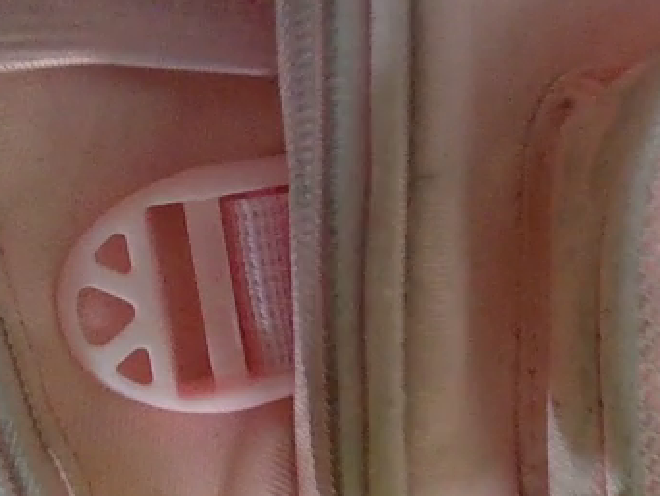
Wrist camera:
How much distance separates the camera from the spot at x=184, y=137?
4 inches.
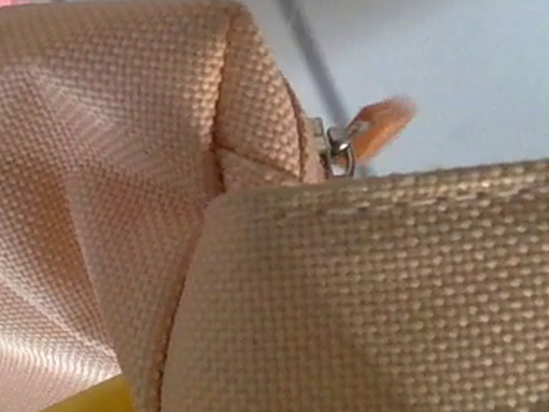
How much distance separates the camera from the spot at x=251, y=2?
10 inches.
